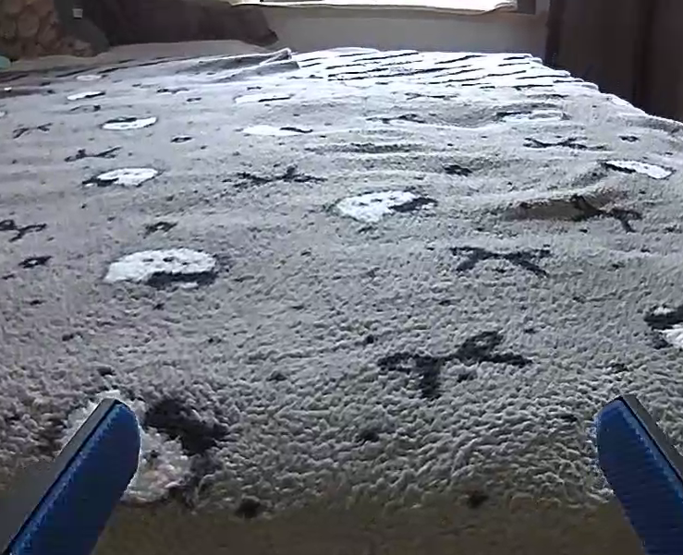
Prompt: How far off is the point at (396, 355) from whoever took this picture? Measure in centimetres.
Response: ~33.8 cm

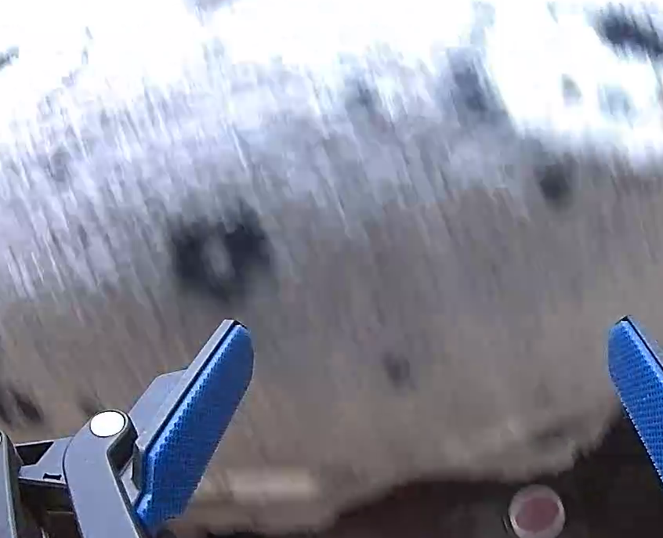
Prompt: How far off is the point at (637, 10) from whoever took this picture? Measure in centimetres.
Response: ~15.9 cm

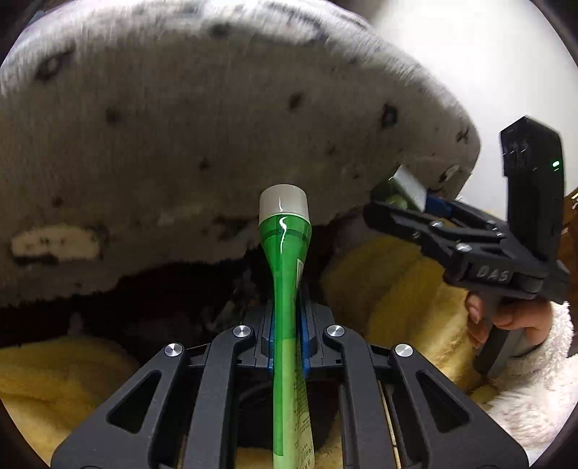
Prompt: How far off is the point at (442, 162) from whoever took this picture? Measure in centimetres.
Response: ~30.5 cm

